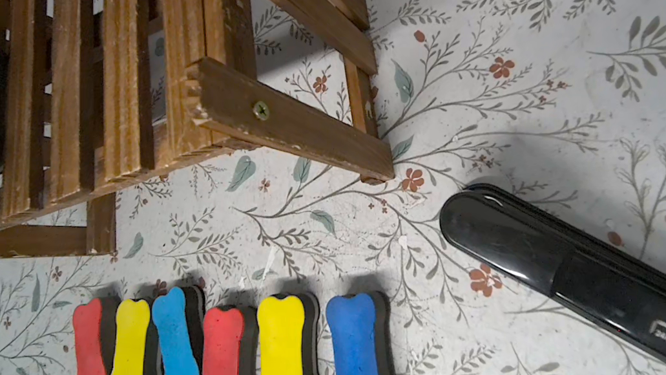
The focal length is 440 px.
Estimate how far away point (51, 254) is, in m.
0.366
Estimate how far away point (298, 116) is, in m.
0.203
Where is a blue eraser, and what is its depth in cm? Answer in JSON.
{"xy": [356, 355], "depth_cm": 27.1}
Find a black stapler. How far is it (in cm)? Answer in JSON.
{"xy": [594, 289], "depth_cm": 20.0}
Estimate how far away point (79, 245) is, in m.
0.385
